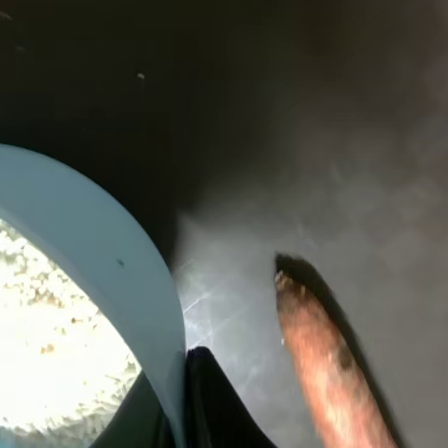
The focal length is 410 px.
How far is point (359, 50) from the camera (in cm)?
10.8
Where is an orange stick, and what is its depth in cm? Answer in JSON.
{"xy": [346, 416], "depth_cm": 12.8}
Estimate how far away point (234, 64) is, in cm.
11.0
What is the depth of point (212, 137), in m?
0.117
